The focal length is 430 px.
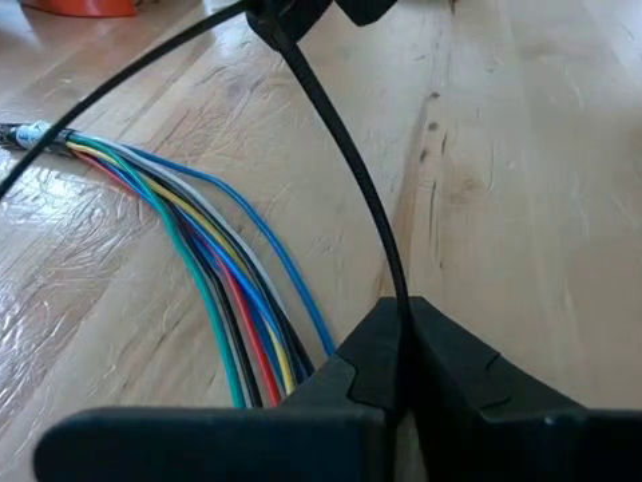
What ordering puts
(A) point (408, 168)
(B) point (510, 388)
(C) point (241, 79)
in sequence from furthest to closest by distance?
(C) point (241, 79) > (A) point (408, 168) > (B) point (510, 388)

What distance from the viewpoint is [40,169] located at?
217 millimetres

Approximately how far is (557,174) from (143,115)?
218mm

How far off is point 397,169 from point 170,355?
124 mm

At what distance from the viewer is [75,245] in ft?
0.594

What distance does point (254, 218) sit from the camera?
18.3 cm

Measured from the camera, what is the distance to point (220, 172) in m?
0.209

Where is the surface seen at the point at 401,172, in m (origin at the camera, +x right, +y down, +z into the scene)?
(0.038, -0.032, 0.199)

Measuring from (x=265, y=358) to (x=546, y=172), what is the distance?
5.90 inches

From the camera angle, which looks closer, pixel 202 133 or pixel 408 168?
pixel 408 168

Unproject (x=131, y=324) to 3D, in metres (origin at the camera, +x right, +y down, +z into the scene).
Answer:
(-0.064, 0.029, 0.153)

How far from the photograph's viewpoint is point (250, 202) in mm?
192

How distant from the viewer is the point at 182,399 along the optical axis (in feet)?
0.429

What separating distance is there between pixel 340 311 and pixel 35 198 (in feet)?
0.491

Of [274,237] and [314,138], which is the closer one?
[274,237]

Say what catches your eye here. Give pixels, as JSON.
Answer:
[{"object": "thin black plastic ziptie", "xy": [352, 159]}]

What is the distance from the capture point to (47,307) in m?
0.161

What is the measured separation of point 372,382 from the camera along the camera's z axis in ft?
0.209
